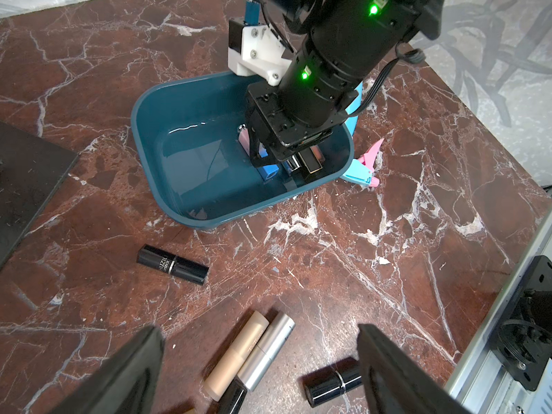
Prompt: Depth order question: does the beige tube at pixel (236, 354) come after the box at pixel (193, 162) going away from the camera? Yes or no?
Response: no

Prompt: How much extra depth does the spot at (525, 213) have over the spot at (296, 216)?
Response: 13.6 centimeters

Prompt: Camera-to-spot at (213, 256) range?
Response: 27.4 centimeters

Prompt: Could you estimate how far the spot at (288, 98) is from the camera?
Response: 21.0 centimeters

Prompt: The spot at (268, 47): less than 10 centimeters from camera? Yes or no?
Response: no

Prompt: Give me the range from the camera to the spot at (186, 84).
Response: 26.0 centimeters

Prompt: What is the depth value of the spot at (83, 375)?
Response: 20.4 centimeters

